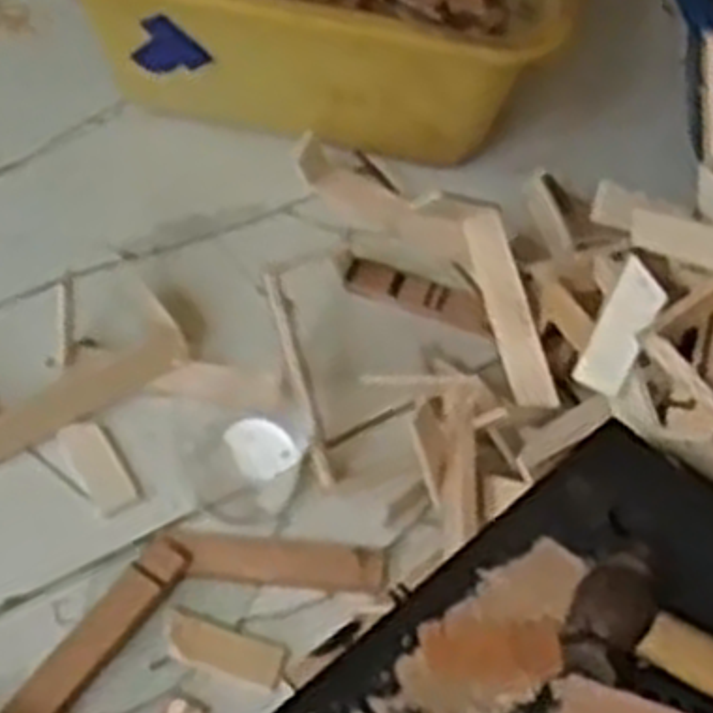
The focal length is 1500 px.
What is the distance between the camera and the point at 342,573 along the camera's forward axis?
2.114 ft

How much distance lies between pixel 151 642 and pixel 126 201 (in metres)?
0.243

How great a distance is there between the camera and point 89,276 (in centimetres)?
72.3

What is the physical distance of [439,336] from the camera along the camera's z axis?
717mm

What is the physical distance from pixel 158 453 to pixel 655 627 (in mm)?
265

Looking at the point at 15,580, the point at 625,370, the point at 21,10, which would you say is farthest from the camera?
the point at 21,10

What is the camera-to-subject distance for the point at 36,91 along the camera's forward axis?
31.37 inches

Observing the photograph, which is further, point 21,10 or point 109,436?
point 21,10

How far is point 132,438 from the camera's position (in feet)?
2.217

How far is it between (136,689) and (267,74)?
0.995 ft

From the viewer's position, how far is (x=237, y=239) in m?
0.757

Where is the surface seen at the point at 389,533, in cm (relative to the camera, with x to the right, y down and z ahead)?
(1.4, 7.7, 66.3)

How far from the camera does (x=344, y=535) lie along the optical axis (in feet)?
2.164

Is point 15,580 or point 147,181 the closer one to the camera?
point 15,580

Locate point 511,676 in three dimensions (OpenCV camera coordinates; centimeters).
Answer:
(4.9, 10.1, 48.7)

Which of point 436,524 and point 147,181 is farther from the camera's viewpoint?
point 147,181

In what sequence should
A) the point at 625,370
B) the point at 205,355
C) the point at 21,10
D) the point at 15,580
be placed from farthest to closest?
1. the point at 21,10
2. the point at 205,355
3. the point at 15,580
4. the point at 625,370

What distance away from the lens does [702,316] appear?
22.61 inches

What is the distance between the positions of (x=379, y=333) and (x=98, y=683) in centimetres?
21.0

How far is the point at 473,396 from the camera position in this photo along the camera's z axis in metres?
0.655

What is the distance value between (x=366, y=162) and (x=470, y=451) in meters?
0.204

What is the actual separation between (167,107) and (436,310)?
18.2cm

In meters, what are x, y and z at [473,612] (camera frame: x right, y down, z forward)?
(0.038, 0.083, 0.498)
